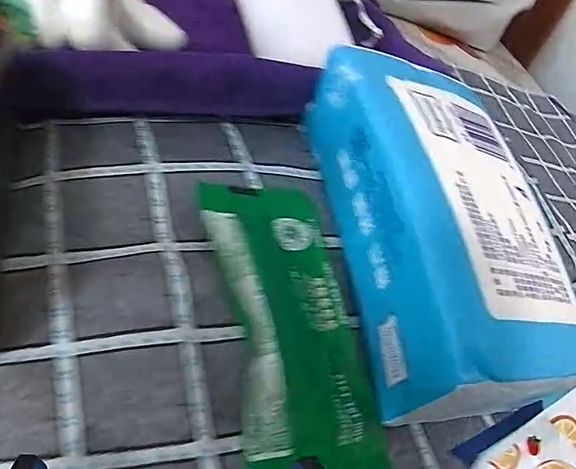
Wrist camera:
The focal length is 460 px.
(1) Under 3 inches from the camera, the blue tissue pack at (x=437, y=232)? Return a boolean. Write "N/A" for anything that's not in the picture.
Solution: False
(2) Where in the image do you see a green sachet, and how far from the camera (in inches)? Write "N/A" for anything that's not in the picture.
Solution: (x=288, y=337), 6.4 inches
(3) Give a pixel on a grey checked blanket, and its distance along the optical axis in inches. Write "N/A" for anything that's not in the picture.
Solution: (x=101, y=292), 5.9 inches
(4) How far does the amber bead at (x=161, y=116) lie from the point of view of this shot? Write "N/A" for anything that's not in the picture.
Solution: N/A
(5) Would you say the spot at pixel (x=462, y=263) is behind the spot at pixel (x=268, y=39), depth-wise, from the camera's view? Return a boolean.
Solution: False
(6) The purple cloth at (x=146, y=75): more than 10 inches from the lens or not? Return a boolean. Write "N/A" for anything that's not in the picture.
Solution: False
